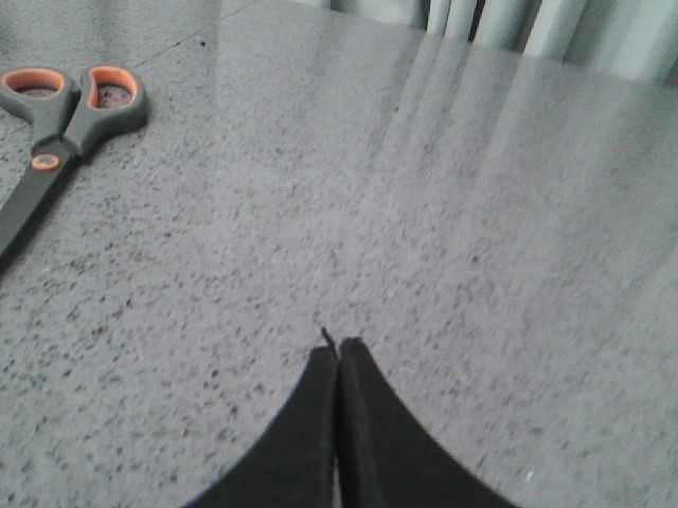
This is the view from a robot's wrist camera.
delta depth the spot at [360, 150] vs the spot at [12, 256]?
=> 126 millimeters
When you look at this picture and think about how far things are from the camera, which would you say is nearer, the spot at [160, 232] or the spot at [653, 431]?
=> the spot at [653, 431]
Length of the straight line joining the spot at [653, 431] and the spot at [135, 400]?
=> 172 millimeters
